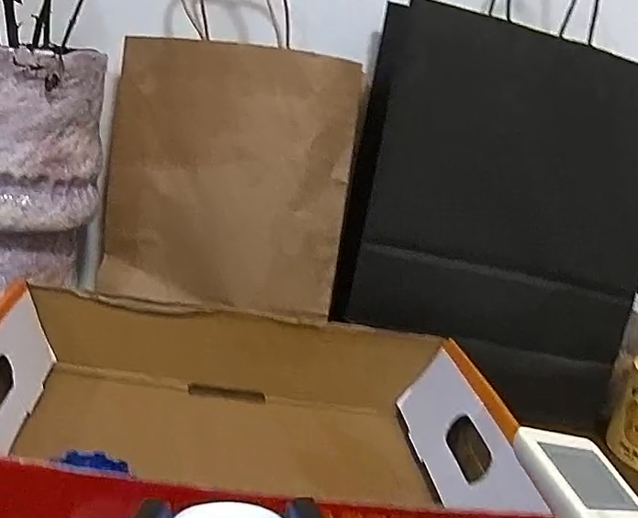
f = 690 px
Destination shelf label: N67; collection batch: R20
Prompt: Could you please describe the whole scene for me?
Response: An open cardboard box with white side panels and orange edges sits in the foreground, with a small blue item inside it. Behind it, a brown paper bag and a black bag stand against a pale wall. A mottled, vase-like container is on the left, and a white device with a grey panel is on the right.

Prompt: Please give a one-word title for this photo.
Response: Packaging

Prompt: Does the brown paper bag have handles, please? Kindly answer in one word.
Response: Yes

Prompt: Using depth, how far is point (485, 359) from the brown paper bag @ (230, 175)?
Response: 263mm.

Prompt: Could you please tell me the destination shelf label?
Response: Shelf label N67

Prompt: How far is point (430, 199) away from point (210, 173)?
Response: 183mm.

